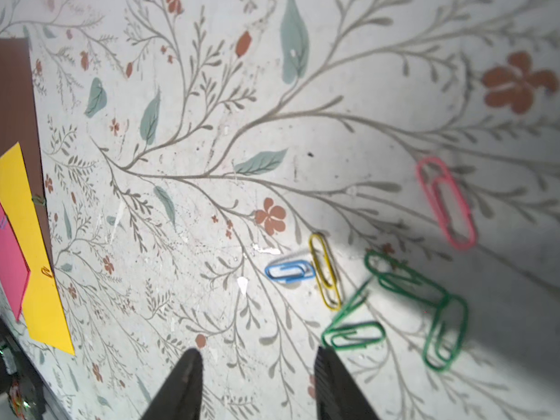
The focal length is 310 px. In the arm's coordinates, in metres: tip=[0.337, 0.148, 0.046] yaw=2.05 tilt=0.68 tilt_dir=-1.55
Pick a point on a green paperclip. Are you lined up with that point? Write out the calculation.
Green paperclip: pixel (342, 337)
Going straight down, the gripper lands at: (321, 307)
Offset right in the image ≈ 0.010 m
Offset up in the image ≈ -0.010 m
Image right, in the arm's axes = (cos(yaw), sin(yaw)) = (cos(2.05), sin(2.05)) = (-0.461, 0.887)
Image up, in the arm's axes = (-sin(yaw), cos(yaw)) = (-0.887, -0.461)
Move = offset right × image right + offset up × image up = 0.010 × (-0.461, 0.887) + (-0.010) × (-0.887, -0.461) = (0.004, 0.013) m
New position = tip + move = (0.337, 0.148) + (0.004, 0.013) = (0.341, 0.161) m
Length of the move = √(0.004² + 0.013²) = 0.014 m
Lined up (within 0.02 m)? 0.014 < 0.02, so yes
